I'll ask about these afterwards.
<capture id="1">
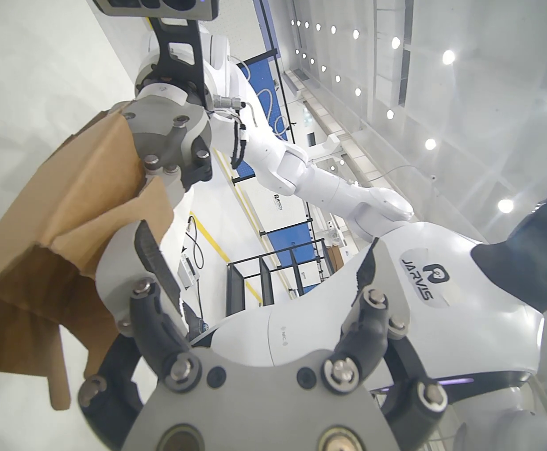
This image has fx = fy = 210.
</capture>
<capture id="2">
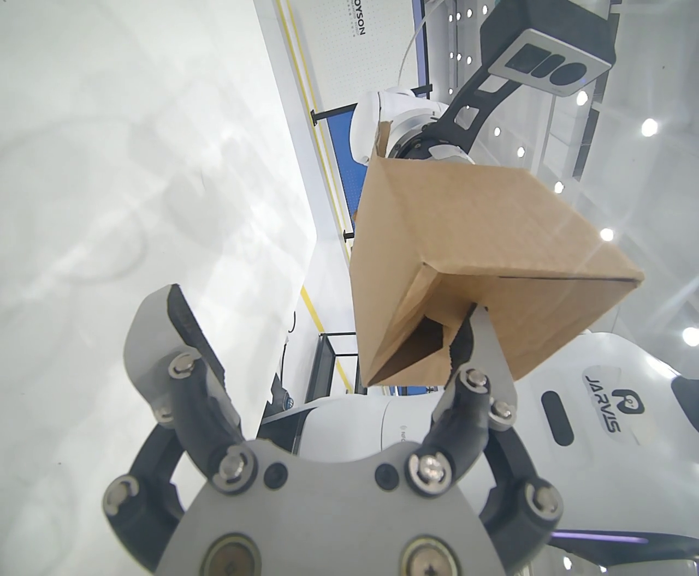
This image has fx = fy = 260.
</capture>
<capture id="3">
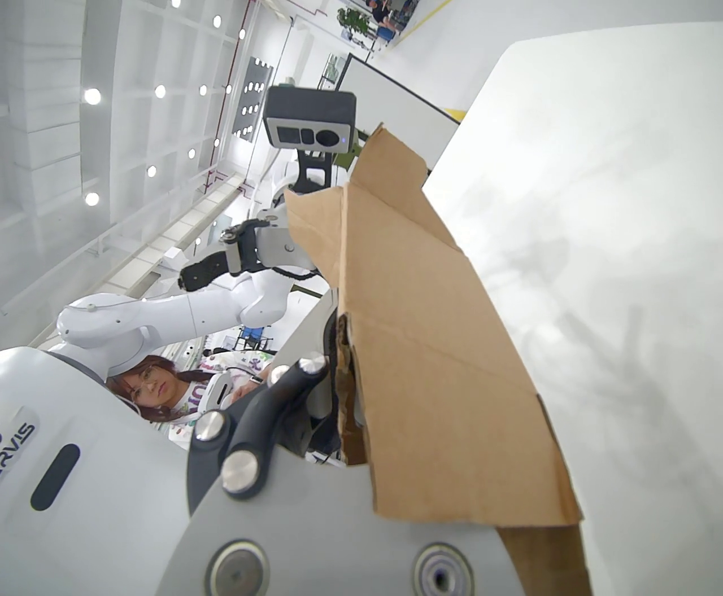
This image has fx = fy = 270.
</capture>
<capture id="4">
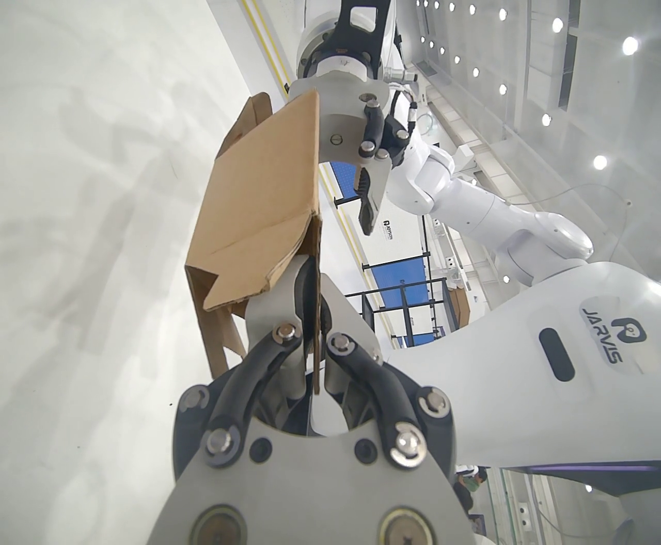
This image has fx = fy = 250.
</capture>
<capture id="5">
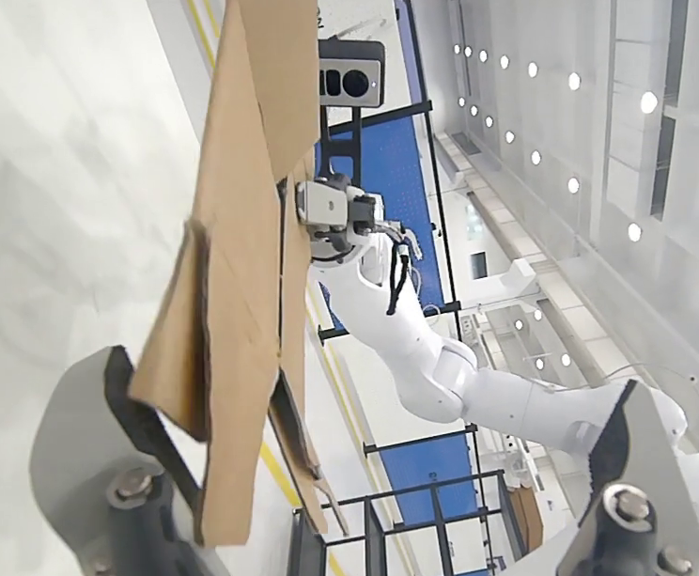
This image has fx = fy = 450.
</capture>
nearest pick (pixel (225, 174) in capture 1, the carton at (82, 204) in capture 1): the carton at (82, 204) in capture 1
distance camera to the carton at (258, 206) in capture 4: 10 cm
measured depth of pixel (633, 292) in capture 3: 18 cm
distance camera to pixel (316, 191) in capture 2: 278 cm
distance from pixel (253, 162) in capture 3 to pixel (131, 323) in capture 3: 666 cm
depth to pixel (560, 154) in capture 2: 385 cm
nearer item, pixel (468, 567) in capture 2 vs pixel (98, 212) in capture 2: pixel (468, 567) in capture 2
